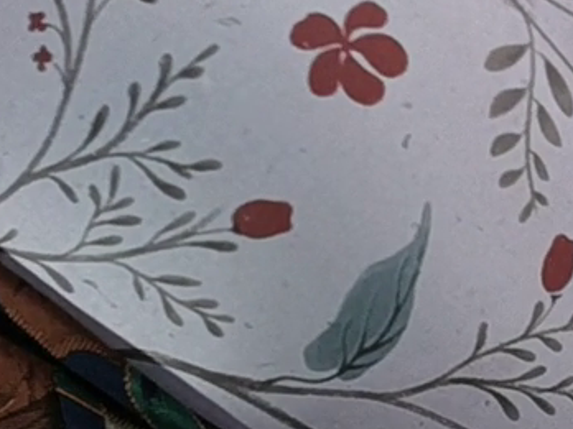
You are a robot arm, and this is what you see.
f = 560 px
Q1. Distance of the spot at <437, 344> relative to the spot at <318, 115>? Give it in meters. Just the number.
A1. 0.04

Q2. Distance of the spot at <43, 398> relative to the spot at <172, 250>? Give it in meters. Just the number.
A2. 0.04

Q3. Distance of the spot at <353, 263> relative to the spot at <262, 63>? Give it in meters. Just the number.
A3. 0.03

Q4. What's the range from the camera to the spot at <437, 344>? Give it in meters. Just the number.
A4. 0.09

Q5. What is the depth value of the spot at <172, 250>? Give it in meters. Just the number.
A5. 0.09

